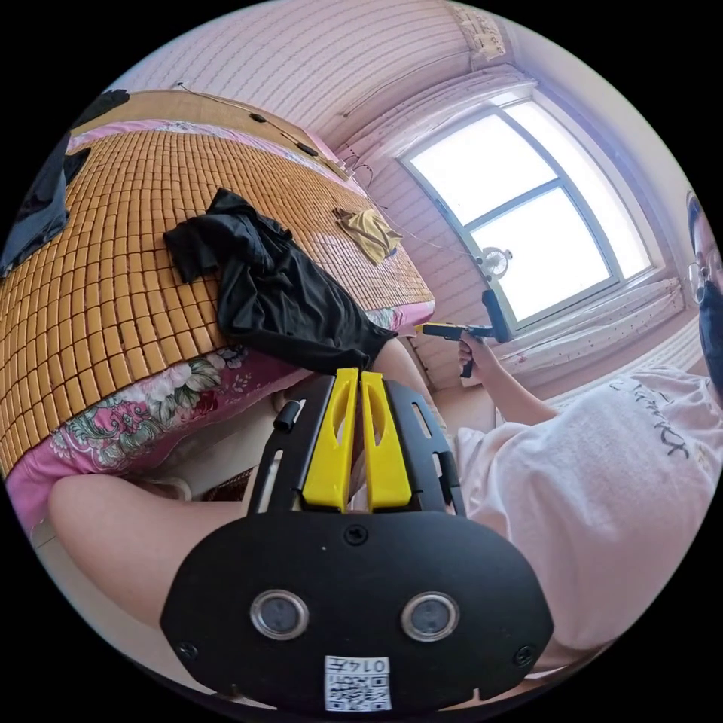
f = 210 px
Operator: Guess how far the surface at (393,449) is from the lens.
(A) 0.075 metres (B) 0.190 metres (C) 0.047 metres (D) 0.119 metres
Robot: (A)
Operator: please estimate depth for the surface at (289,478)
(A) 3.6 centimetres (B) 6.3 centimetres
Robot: (B)
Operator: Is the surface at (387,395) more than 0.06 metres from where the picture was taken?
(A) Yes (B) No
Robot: (A)
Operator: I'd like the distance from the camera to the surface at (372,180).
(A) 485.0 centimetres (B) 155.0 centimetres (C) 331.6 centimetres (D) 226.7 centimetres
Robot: (B)
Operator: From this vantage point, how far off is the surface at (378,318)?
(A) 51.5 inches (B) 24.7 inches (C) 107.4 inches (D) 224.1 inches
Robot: (B)
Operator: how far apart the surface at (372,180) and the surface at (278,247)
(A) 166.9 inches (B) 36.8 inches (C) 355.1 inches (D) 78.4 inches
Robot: (D)
